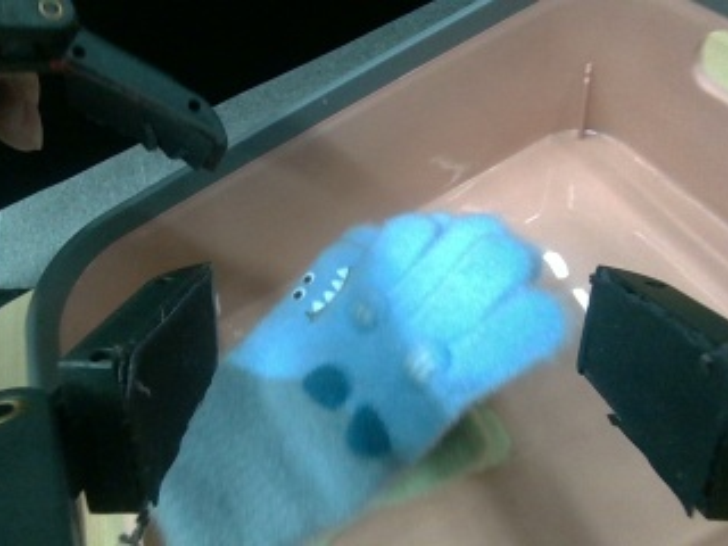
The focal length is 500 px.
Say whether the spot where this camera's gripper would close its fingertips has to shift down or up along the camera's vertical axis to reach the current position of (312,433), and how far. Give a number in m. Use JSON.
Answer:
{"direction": "down", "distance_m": 0.040}

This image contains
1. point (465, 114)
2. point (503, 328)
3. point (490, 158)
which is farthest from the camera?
point (490, 158)

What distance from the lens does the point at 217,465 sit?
5.58 inches

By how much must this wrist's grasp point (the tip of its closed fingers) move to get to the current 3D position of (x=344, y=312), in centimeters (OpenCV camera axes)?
(-1.2, 0.7, 5.0)

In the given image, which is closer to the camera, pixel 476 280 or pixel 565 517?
pixel 476 280

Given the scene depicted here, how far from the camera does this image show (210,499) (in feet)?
0.45

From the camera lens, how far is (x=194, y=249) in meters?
0.22

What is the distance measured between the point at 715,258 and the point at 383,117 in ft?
0.49

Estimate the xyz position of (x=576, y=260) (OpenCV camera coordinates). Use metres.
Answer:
(0.095, -0.006, 0.224)

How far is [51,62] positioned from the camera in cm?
11.5

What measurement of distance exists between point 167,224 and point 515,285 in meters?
0.14

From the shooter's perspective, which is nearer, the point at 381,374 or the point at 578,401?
the point at 381,374

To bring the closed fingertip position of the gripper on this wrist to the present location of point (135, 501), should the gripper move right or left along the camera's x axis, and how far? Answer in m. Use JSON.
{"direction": "left", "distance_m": 0.036}

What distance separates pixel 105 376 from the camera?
6.0 centimetres

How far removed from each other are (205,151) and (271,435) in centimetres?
8.4

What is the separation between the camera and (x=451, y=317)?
0.14m

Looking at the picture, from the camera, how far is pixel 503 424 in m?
0.20

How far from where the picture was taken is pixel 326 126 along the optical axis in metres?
0.20

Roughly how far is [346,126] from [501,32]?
0.07m

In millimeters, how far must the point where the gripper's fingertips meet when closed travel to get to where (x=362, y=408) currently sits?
44

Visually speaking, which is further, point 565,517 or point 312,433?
point 565,517

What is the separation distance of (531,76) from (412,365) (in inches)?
6.20

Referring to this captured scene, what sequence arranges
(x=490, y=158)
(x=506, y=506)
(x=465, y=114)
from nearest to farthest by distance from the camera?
(x=506, y=506) → (x=465, y=114) → (x=490, y=158)

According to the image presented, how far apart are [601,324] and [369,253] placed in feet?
0.32

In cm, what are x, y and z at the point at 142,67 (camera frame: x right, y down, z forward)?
(-5.4, -5.0, 11.8)

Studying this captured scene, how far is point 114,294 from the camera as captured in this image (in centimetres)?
20.7

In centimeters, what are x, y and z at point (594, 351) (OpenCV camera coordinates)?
(4.2, 1.4, 9.1)
